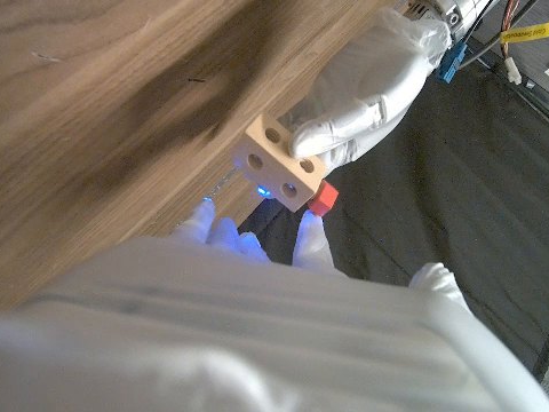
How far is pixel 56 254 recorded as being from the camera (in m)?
0.25

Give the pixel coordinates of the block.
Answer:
[284,166]

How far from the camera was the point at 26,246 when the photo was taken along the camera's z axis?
225mm

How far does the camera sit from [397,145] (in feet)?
2.59

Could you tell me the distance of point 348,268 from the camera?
0.67 metres

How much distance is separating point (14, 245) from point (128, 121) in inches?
5.01

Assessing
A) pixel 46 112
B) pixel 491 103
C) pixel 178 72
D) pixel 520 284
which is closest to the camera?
pixel 46 112

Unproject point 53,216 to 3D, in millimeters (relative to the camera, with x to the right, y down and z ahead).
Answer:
(-185, 9, 225)

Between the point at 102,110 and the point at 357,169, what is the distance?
677 mm

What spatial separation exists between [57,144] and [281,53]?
25.6 centimetres

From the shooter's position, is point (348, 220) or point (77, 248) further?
point (348, 220)

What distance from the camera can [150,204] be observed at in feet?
1.04

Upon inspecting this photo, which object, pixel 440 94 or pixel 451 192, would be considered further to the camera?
pixel 440 94

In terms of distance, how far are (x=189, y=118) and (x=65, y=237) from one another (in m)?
0.16

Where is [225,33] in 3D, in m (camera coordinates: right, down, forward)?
(-0.044, -0.146, 0.242)

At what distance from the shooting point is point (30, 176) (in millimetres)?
191

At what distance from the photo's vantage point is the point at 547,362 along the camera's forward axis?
2.028 ft

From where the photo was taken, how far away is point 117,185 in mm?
258
